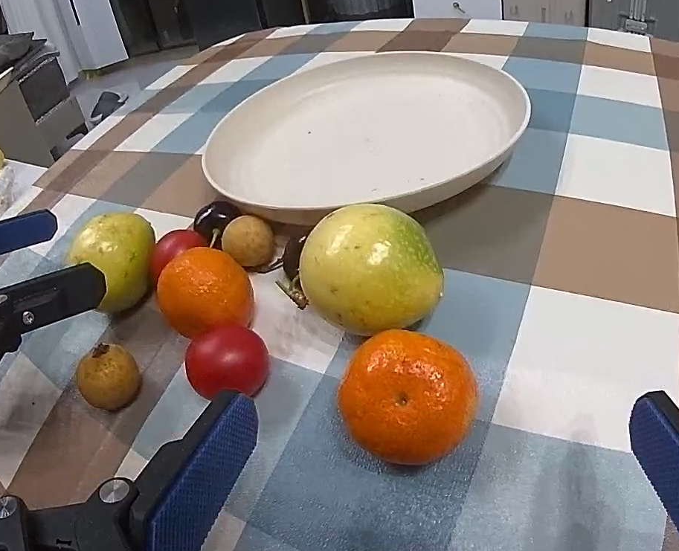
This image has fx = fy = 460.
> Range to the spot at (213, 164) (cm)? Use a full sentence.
The spot at (213, 164) appears at a camera distance of 26.3 centimetres.
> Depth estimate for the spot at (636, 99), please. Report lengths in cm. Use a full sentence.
From where the picture was taken, the spot at (636, 99) is about 26.7 centimetres away.
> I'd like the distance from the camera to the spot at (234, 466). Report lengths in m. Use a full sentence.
The spot at (234, 466) has a depth from the camera of 0.102 metres.
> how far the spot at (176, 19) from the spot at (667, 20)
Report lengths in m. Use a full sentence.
The spot at (176, 19) and the spot at (667, 20) sit about 3.002 metres from each other.
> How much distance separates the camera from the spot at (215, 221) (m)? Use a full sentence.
The range from the camera to the spot at (215, 221) is 0.228 metres.
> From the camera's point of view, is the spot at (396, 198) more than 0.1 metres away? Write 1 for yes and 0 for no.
1
